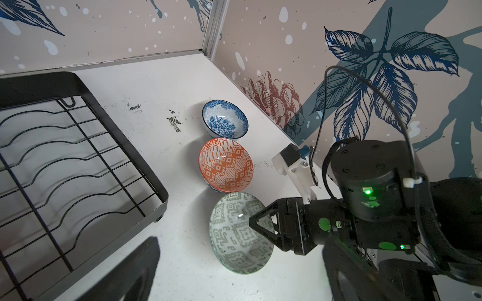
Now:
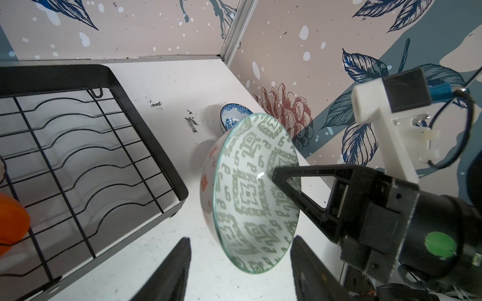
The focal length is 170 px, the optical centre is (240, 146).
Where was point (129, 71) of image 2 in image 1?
[104, 76]
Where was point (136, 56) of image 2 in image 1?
[112, 59]
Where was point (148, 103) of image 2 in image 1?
[126, 107]
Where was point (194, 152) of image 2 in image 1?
[178, 152]
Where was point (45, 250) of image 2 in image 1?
[19, 272]
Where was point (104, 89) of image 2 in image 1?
[75, 98]
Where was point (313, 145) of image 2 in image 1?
[305, 131]
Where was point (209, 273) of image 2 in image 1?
[201, 273]
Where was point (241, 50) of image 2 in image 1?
[223, 42]
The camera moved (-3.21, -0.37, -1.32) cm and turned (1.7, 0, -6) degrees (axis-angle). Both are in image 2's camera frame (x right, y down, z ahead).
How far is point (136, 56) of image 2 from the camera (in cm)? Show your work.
Same point in image 1: (112, 59)
Lens distortion: small, but non-square pixels can throw off triangulation
Depth by eye ≈ 48.9 cm
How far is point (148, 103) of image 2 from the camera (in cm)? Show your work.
Same point in image 1: (126, 107)
Lens distortion: small
Without the rotation = (126, 107) rotated by (-1.7, 0, 6) degrees = (131, 101)
Parallax in x = 131 - 148 = -17 px
Pixels from centre = 131 - 240 = -109 px
Depth = (focal length · move right - pixels from centre · move ahead) / parallax = (170 · (-3.21) - (-109) · (-1.32)) / (-17) = (-545.7 - 143.88) / (-17) = -689.58 / (-17) = 40.6 cm
